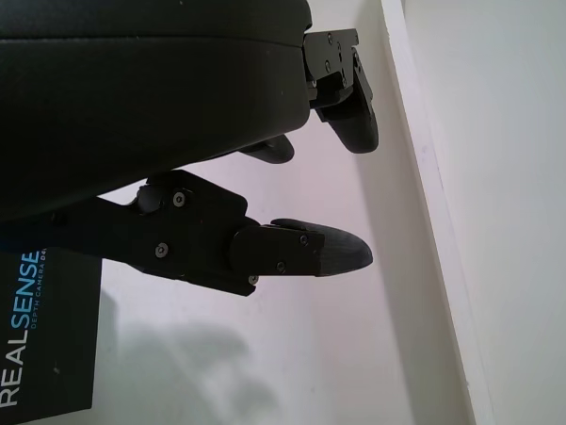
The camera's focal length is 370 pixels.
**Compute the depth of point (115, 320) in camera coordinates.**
24 centimetres

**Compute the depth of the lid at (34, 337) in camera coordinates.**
15 centimetres

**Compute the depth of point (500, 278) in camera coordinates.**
51 centimetres

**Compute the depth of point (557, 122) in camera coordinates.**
52 centimetres

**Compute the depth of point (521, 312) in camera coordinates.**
50 centimetres

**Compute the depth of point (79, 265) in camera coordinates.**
18 centimetres

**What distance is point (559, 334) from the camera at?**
48 centimetres

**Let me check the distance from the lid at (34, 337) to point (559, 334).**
58 centimetres

